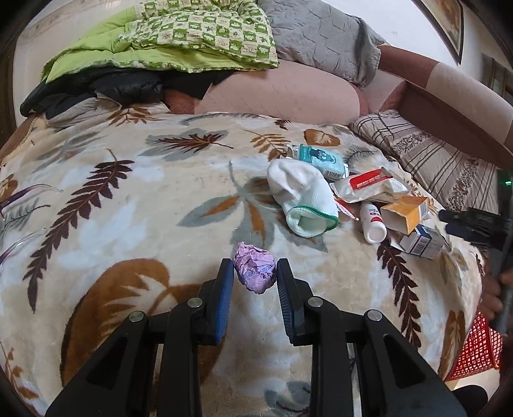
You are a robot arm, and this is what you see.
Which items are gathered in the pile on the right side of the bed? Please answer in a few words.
White cloth, small boxes, packets, cylindrical container

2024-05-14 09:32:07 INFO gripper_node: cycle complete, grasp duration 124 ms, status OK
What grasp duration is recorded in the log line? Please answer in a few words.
124 ms

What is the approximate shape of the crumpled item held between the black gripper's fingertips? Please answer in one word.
Round

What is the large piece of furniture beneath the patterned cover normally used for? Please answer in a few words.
Sleeping and resting

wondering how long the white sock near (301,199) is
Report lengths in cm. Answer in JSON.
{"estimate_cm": 9.2}

